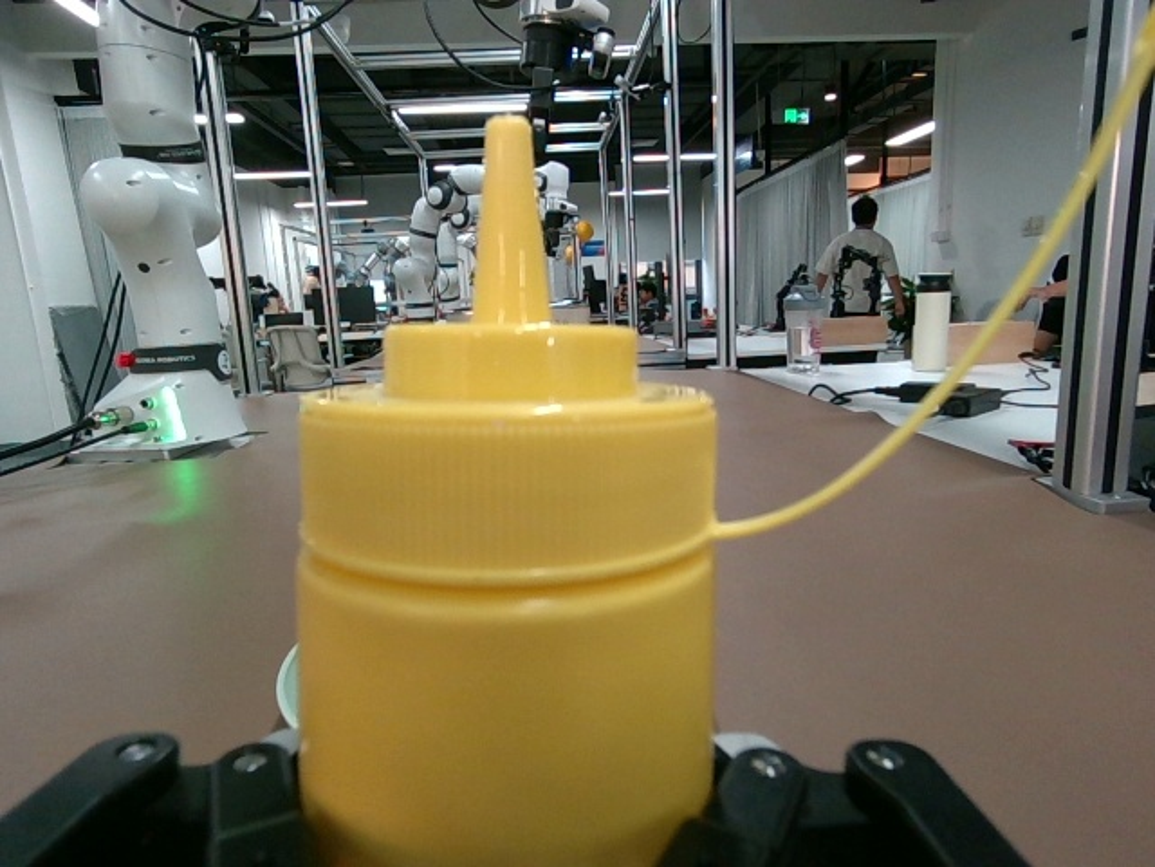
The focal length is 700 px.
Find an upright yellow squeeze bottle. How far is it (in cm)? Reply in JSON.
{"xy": [506, 596], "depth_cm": 8.1}
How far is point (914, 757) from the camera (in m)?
0.10
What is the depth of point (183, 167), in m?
0.99
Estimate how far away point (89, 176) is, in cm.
87.3
